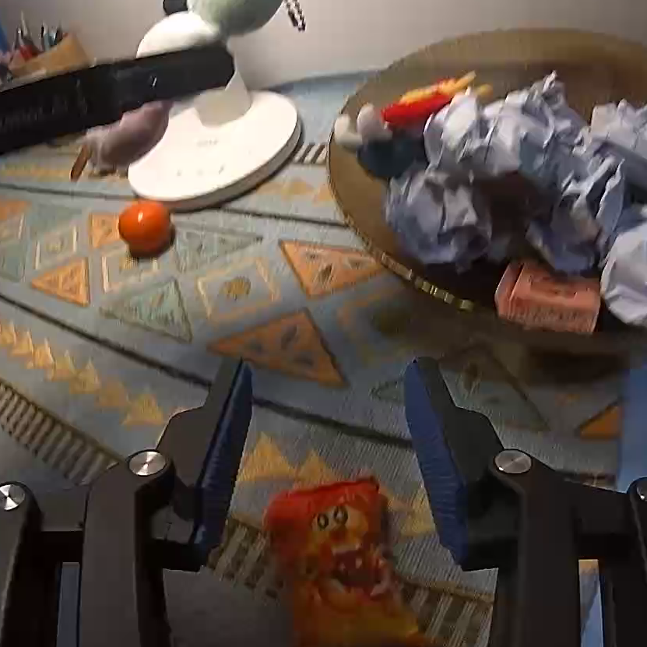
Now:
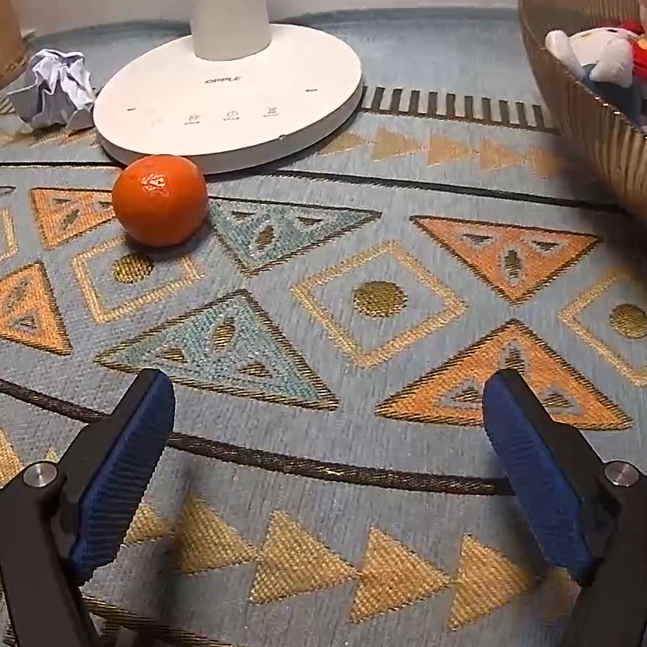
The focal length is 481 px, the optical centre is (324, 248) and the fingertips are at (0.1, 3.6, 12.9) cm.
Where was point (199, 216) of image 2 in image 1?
[165, 236]
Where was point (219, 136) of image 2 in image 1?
[191, 185]
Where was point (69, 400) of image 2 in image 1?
[81, 329]
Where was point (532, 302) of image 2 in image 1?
[324, 299]
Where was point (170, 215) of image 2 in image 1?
[144, 236]
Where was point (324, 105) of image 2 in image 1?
[254, 164]
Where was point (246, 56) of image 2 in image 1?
[229, 122]
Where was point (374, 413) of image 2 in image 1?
[206, 348]
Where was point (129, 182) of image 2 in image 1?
[128, 214]
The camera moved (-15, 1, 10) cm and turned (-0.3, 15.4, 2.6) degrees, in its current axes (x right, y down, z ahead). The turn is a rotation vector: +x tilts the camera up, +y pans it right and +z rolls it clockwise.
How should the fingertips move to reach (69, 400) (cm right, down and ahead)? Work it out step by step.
Same point in image 1: (81, 329)
Lens distortion: too large to triangulate
Estimated depth ≈ 14.6 cm
Right of the camera ≈ -9.0 cm
Down from the camera ≈ 5.3 cm
From the fingertips = (right, down, depth) - fingertips = (-9.0, 5.3, 14.6) - (0.1, 3.6, 12.9) = (-9.1, 1.7, 1.7) cm
Between the fingers? no
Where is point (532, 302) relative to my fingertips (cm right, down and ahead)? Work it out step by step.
Same point in image 1: (324, 299)
Lens distortion: large, but it has little effect on this depth
Corrected for the turn = (324, 299) rotated by (0.3, -15.4, -2.6) degrees = (194, 301)
Disparity in x = 194 - 532 = -338 px
Pixels from centre = 194 - 324 = -130 px
Depth = (focal length × move right - pixels from centre × move ahead) / disparity = (481 × (-15) - (-130) × 10) / (-338) = (-7215 - (-1300)) / (-338) = -5915 / (-338) = 17.5 cm
Right of the camera ≈ 8.1 cm
Down from the camera ≈ 2.1 cm
From the fingertips = (right, down, depth) - fingertips = (8.1, 2.1, 17.5) - (0.1, 3.6, 12.9) = (8.0, -1.5, 4.6) cm
Between the fingers? no
